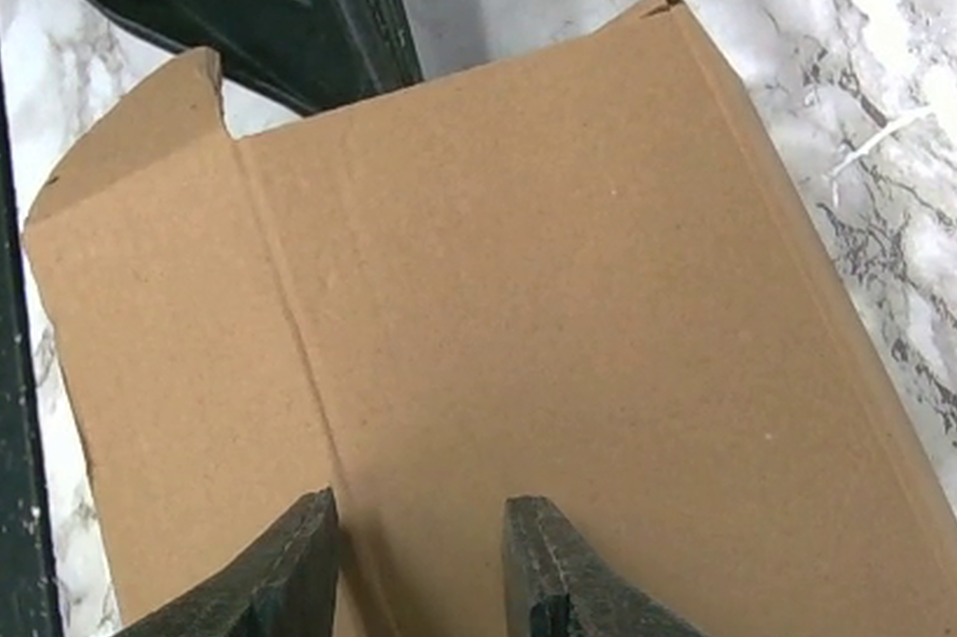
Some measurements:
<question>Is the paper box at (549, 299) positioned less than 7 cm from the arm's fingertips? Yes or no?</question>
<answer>yes</answer>
